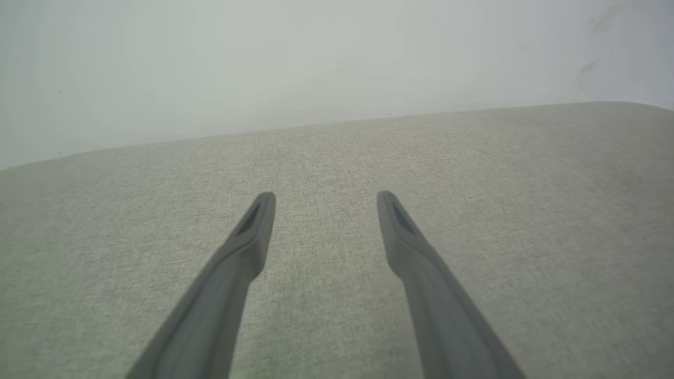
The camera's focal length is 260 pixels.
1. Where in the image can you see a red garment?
I don't see the red garment anywhere in the frame.
